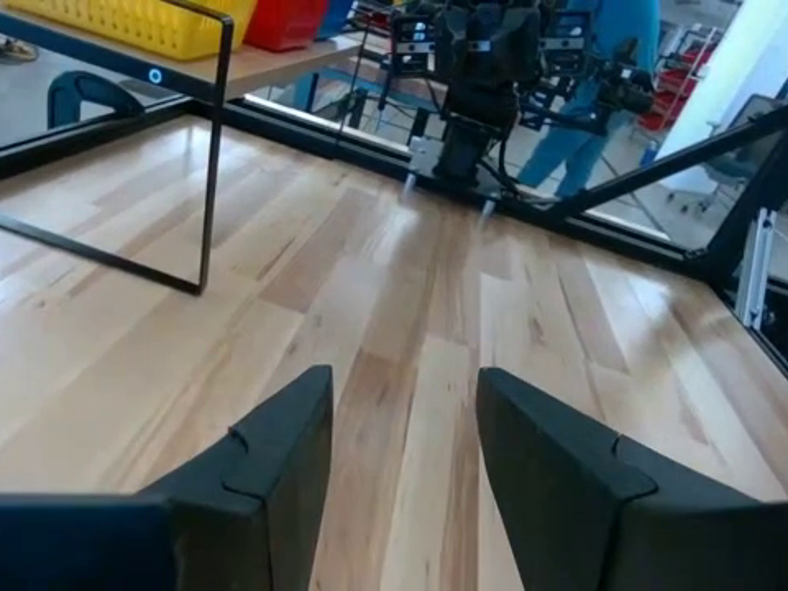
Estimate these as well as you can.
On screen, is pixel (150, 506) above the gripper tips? No.
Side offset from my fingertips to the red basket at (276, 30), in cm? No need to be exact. Looks like 8 centimeters left.
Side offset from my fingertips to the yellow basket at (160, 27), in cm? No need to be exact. Looks like 13 centimeters left.
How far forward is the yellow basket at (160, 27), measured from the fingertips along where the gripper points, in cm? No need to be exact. Roughly 23 centimeters.
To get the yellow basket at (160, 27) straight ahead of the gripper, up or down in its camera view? Needs to go up.
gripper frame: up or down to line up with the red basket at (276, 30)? The gripper should go up.
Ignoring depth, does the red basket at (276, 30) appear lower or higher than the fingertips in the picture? The red basket at (276, 30) is higher in the picture.
